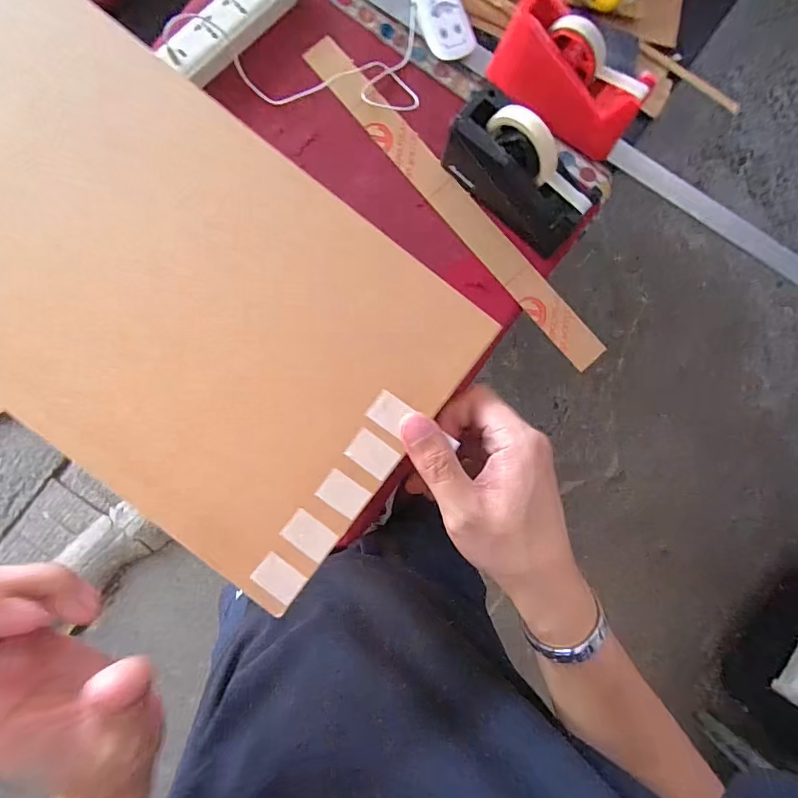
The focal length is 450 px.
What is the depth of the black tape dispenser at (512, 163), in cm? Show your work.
Endpoints: (458, 112), (579, 226)
Actual size ≈ 21.0 cm
Apparent size = √((579 − 458)² + (226 − 112)²) = 166 px
Depth = focal length × actual size / apparent size = 450 × 21.0 / 166 = 56.9 cm
